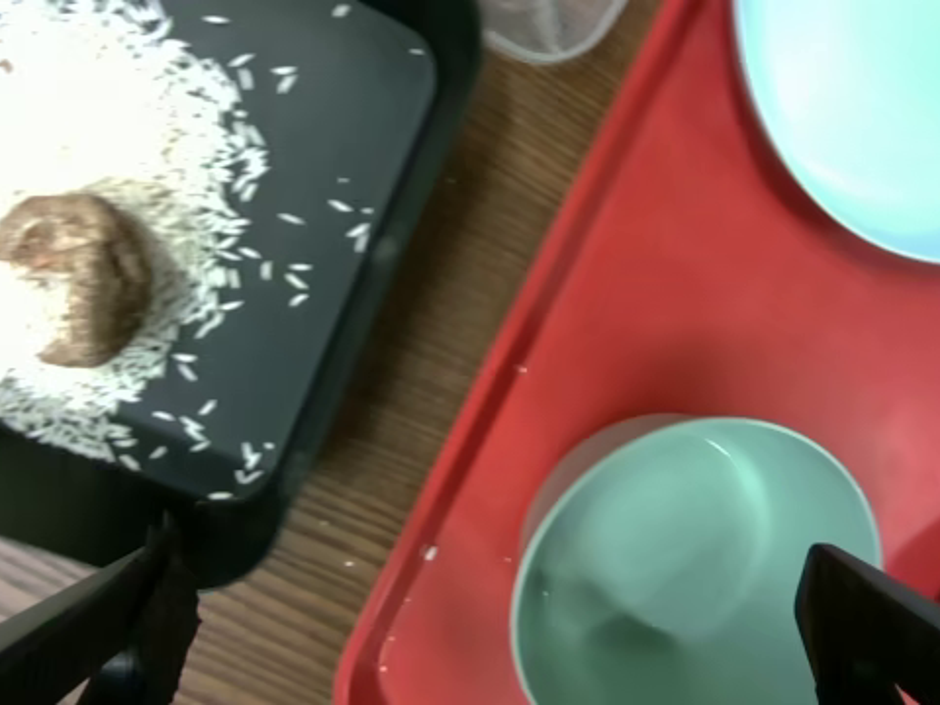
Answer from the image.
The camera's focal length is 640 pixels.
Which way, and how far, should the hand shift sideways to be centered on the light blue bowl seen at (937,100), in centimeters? right 15.6 centimeters
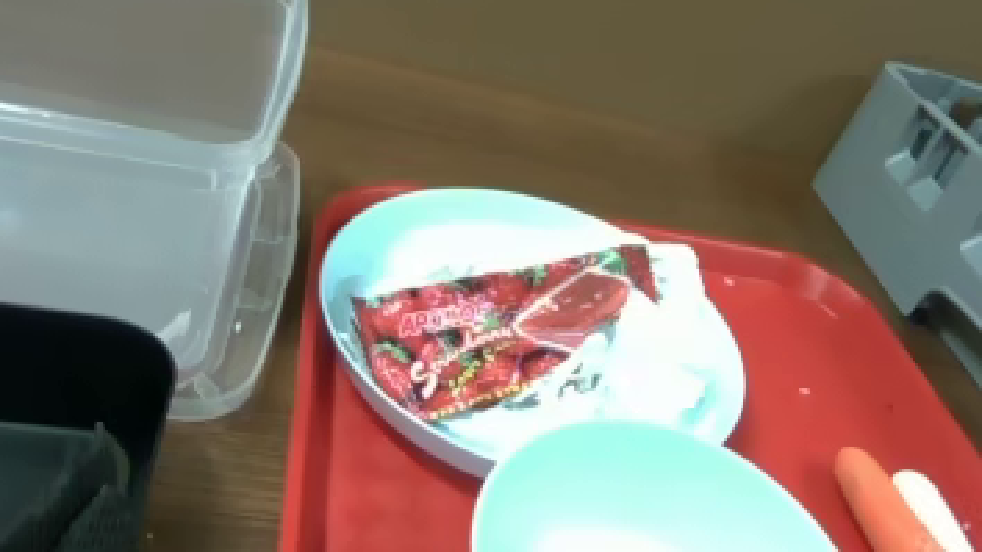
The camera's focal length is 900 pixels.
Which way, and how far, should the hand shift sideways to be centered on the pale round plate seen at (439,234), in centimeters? left 5.6 centimeters
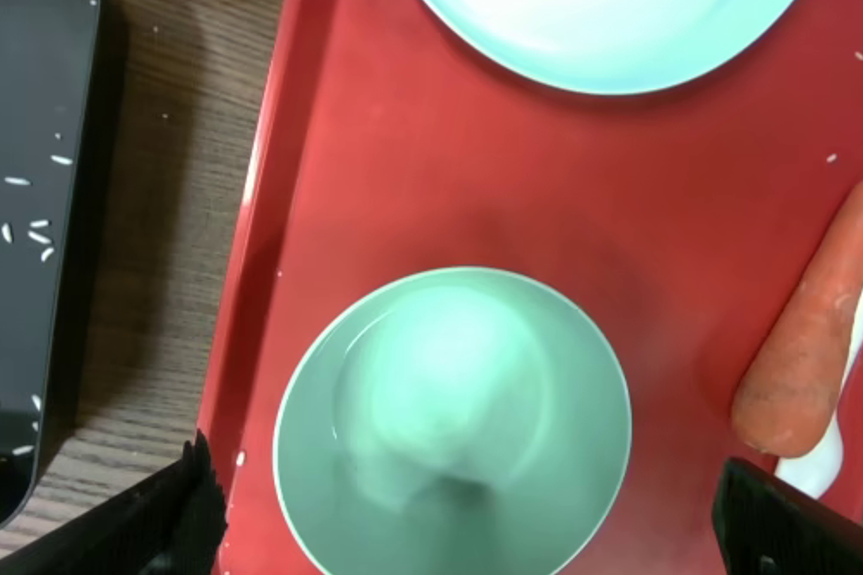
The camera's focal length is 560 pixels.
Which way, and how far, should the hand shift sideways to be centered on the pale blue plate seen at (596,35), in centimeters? right 5.1 centimeters
